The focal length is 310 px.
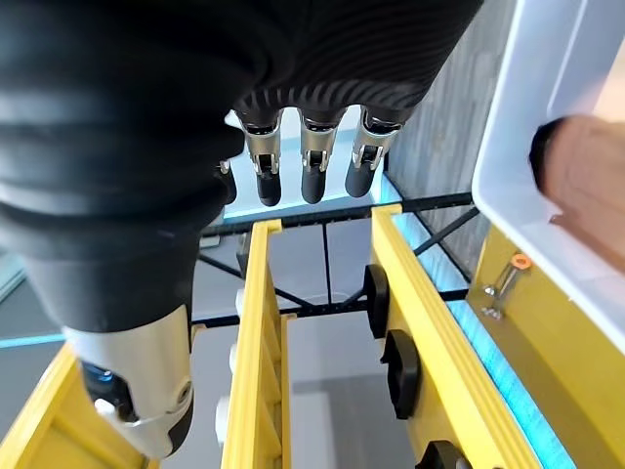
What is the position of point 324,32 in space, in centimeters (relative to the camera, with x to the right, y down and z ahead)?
(0.5, -4.3, 6.1)

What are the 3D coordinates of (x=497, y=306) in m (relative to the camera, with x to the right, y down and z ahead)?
(0.578, 0.163, 0.899)

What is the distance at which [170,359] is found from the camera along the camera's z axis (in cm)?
8.1

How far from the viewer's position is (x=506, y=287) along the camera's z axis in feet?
2.791

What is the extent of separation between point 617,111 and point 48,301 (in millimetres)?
562

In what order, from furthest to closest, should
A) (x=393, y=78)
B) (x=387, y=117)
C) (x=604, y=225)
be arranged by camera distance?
(x=604, y=225) → (x=387, y=117) → (x=393, y=78)

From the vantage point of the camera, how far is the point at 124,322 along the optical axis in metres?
0.066

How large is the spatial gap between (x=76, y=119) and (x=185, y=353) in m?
0.064

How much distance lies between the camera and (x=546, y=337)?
28.53 inches

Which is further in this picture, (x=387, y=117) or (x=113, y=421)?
(x=387, y=117)

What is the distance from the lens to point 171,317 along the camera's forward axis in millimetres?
74

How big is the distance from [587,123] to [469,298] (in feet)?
2.409

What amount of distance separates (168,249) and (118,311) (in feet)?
0.055

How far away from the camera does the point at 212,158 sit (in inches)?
2.48

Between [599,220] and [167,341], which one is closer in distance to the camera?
[167,341]

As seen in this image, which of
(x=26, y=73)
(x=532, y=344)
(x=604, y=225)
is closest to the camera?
(x=26, y=73)

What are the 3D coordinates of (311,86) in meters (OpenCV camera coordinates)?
(0.003, -0.040, 0.076)

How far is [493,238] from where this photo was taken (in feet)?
2.953

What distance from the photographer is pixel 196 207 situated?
0.061m

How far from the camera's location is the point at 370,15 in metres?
0.061

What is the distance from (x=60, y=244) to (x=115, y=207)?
0.050ft

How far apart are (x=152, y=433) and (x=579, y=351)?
33.24 inches

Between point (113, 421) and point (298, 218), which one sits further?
point (298, 218)
